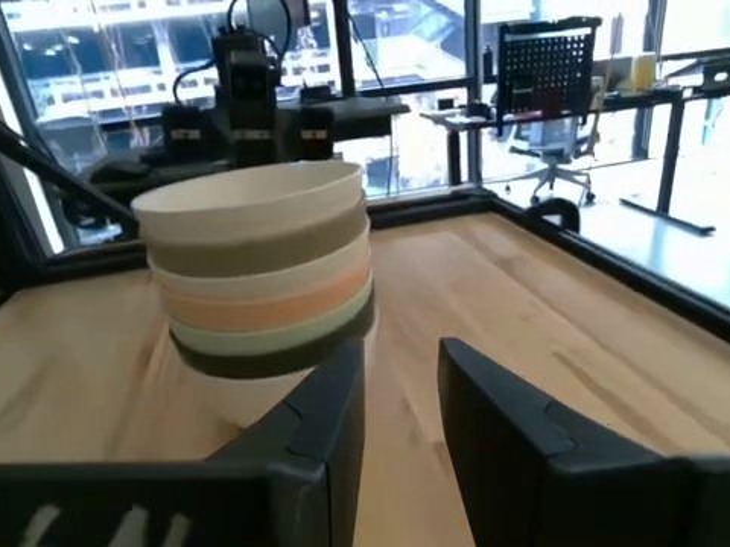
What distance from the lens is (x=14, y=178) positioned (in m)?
0.711

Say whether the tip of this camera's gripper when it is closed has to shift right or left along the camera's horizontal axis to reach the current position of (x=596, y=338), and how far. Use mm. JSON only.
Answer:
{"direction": "right", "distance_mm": 201}

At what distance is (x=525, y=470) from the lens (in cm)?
6.4

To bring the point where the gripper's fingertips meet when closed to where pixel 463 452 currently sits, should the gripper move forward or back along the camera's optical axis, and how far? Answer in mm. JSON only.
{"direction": "back", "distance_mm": 20}

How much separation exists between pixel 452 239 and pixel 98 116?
349.7 cm

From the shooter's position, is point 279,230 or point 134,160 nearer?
point 279,230

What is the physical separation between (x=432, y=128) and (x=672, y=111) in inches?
53.14

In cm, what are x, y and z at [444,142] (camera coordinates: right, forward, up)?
(47.6, 295.6, 78.4)

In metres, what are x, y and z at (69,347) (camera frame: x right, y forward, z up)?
(-0.320, 0.529, -0.080)

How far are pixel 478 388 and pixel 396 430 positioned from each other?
0.979 ft

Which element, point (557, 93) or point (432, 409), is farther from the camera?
point (557, 93)

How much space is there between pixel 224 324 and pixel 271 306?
0.032 m

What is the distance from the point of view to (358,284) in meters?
0.331

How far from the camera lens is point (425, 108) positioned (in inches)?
125.80

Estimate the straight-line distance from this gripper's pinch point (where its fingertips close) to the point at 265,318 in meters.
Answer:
0.197

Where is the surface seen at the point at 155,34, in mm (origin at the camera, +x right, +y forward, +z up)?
(-1424, 3334, 1630)

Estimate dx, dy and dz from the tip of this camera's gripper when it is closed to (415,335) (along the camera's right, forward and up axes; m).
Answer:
(0.040, 0.376, -0.042)

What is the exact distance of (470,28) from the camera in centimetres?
359.1

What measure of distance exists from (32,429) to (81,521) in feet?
1.501

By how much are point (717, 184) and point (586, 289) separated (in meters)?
3.951

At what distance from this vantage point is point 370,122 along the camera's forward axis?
1135 millimetres

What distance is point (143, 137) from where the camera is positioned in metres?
3.534

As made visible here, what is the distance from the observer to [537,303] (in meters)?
0.520

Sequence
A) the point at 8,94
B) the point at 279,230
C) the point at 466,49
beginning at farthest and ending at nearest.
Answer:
the point at 466,49 → the point at 8,94 → the point at 279,230

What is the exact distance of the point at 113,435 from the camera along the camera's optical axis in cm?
38.6

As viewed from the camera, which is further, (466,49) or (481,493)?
(466,49)

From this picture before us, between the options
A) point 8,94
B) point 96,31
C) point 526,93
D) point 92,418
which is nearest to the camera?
point 92,418
